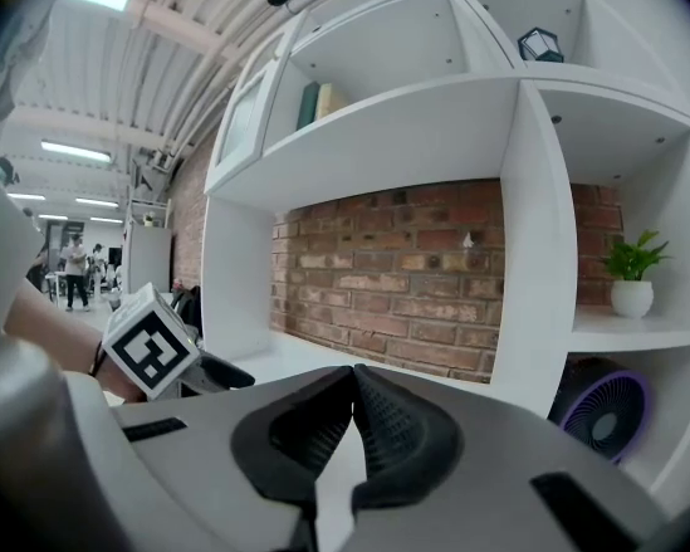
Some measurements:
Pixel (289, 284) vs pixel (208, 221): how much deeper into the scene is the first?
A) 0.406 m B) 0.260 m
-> B
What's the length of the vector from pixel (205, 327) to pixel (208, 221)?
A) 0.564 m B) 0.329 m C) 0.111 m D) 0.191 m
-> B
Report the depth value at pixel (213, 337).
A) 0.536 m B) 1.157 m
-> A
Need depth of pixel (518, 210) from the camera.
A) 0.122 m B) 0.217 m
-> B
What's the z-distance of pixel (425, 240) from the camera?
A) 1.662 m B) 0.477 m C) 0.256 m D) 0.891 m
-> B
